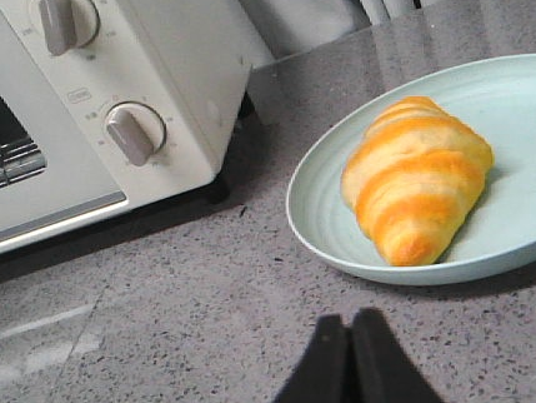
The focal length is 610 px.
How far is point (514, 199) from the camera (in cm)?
31.1
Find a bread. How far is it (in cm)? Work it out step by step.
Pixel: (417, 167)
Edge pixels: (370, 238), (457, 119)
Apparent size = sqrt((457 - 370)**2 + (238 - 119)**2) = 147 px
Real size ~ 7.6 cm
Distance from the camera = focal length * real size / apparent size = 610 * 7.6 / 147 = 31.5 cm
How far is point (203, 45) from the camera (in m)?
0.444
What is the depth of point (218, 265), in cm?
36.6
